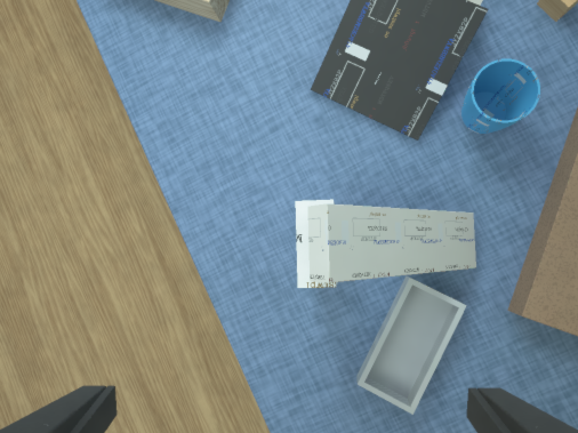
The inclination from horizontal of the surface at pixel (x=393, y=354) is 0°.
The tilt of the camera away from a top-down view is 9°.
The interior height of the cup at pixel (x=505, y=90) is 6.8 centimeters.
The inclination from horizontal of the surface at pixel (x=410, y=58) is 15°.
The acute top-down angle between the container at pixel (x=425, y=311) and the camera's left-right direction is 64°.
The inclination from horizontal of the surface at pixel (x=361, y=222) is 47°.
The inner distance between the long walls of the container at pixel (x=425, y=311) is 5.4 centimeters.
